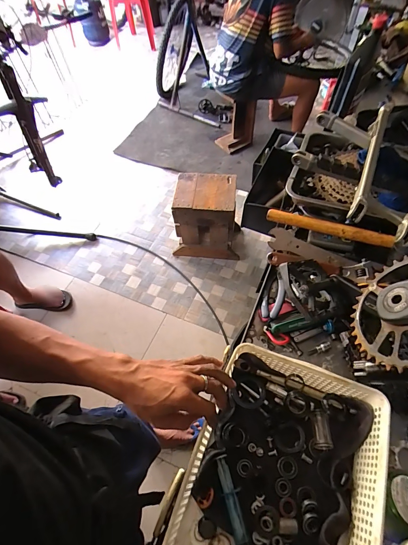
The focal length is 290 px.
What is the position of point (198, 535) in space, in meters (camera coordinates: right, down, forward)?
(-0.008, 0.377, 0.396)

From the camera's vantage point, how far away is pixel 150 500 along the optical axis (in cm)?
56.1

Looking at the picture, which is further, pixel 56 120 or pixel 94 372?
pixel 56 120

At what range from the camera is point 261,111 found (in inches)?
89.18

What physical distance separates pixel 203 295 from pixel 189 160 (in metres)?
1.09

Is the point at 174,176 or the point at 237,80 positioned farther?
the point at 174,176

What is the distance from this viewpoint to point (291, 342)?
54.4 cm

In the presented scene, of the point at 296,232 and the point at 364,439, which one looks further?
the point at 296,232

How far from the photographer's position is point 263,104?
2.21 m

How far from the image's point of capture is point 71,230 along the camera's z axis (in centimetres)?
188.7

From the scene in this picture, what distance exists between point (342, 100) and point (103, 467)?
1020 mm

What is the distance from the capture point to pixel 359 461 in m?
0.42

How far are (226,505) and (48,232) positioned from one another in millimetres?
1798

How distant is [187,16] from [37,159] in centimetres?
150.2

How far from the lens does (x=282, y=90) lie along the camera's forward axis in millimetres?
1760

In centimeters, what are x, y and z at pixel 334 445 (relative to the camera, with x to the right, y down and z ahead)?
(21.1, 28.0, 44.7)

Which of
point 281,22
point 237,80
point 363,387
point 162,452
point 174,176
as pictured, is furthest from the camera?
point 174,176

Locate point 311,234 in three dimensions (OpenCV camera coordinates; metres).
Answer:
(0.246, -0.086, 0.654)

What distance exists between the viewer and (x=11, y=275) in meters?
1.38

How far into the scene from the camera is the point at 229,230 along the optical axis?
1499 mm

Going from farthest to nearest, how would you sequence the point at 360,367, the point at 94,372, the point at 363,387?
the point at 363,387 → the point at 94,372 → the point at 360,367

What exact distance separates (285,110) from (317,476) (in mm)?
2377

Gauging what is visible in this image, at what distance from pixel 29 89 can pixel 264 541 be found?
8.507 ft
